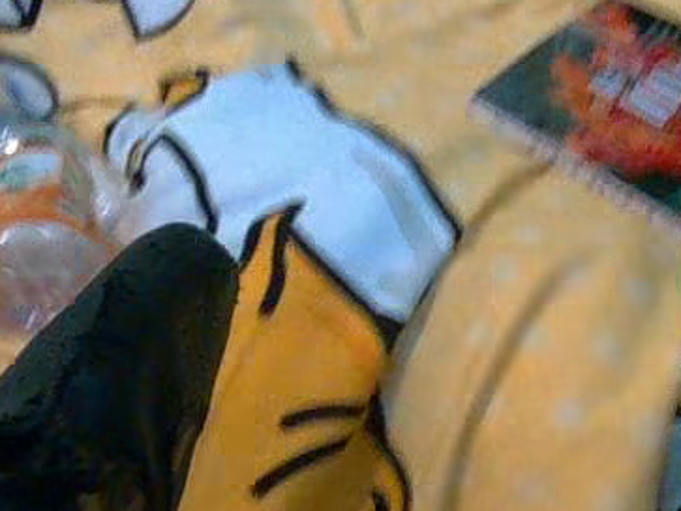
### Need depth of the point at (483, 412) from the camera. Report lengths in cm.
25.4

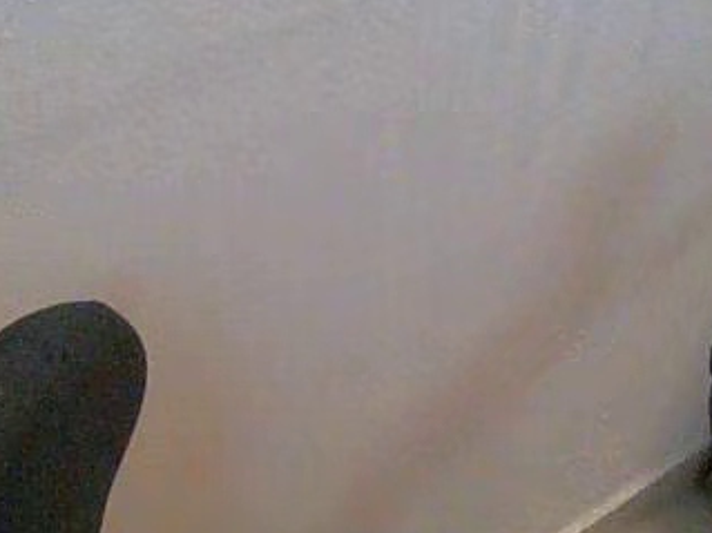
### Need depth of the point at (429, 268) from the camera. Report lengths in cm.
39.7

